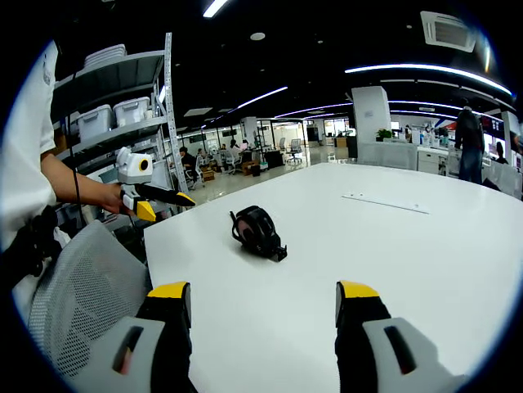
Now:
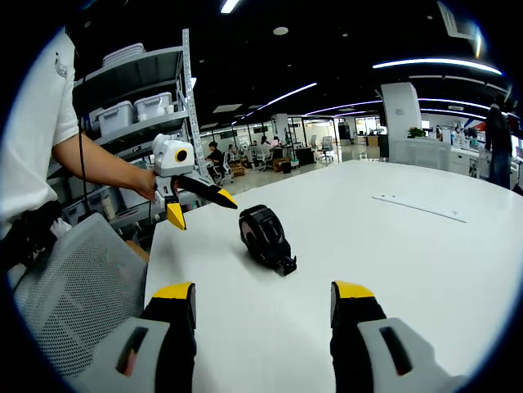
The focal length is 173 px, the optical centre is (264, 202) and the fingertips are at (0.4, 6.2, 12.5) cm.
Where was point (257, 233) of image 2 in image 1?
[255, 229]
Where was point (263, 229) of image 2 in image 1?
[260, 225]
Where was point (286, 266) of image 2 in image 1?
[279, 254]
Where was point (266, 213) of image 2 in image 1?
[260, 212]
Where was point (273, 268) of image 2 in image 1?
[267, 256]
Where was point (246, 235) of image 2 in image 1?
[242, 231]
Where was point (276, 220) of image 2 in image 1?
[268, 217]
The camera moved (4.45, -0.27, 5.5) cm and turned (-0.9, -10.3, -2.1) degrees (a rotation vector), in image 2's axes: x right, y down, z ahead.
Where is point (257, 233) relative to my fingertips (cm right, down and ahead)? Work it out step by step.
Match in image 1: (255, 229)
Lens distortion: small
Corrected for the turn = (255, 229) rotated by (0.9, 10.3, 2.1) degrees = (285, 227)
Parallax in x = 285 - 257 = 28 px
Pixels from centre = 285 - 264 = 21 px
Depth = (focal length · move right - pixels from centre · move ahead) / parallax = (173 · 4.45 - 21 · 5.5) / 28 = (769.85 - 115.5) / 28 = 654.35 / 28 = 23.4 cm
Right of the camera = (x - centre x) · depth / focal length = (257 - 264) · 23.4 / 173 = -0.9 cm
Down from the camera = (y - centre y) · depth / focal length = (233 - 202) · 23.4 / 173 = 4.2 cm
From the fingertips = (right, down, depth) - fingertips = (-0.9, 4.2, 23.4) - (0.4, 6.2, 12.5) = (-1.3, -2.0, 10.9) cm
Is that point where the fingertips would close? no
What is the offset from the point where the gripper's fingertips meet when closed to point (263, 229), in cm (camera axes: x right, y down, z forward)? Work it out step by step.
Match in image 1: (260, 225)
Lens distortion: small
Corrected for the turn = (260, 225) rotated by (0.9, 10.3, 2.1) degrees = (290, 223)
Parallax in x = 290 - 263 = 27 px
Pixels from centre = 290 - 264 = 26 px
Depth = (focal length · move right - pixels from centre · move ahead) / parallax = (173 · 4.45 - 26 · 5.5) / 27 = (769.85 - 143) / 27 = 626.85 / 27 = 23.2 cm
Right of the camera = (x - centre x) · depth / focal length = (263 - 264) · 23.2 / 173 = -0.1 cm
Down from the camera = (y - centre y) · depth / focal length = (229 - 202) · 23.2 / 173 = 3.6 cm
From the fingertips = (right, down, depth) - fingertips = (-0.1, 3.6, 23.2) - (0.4, 6.2, 12.5) = (-0.5, -2.6, 10.7) cm
Is that point where the fingertips would close? no
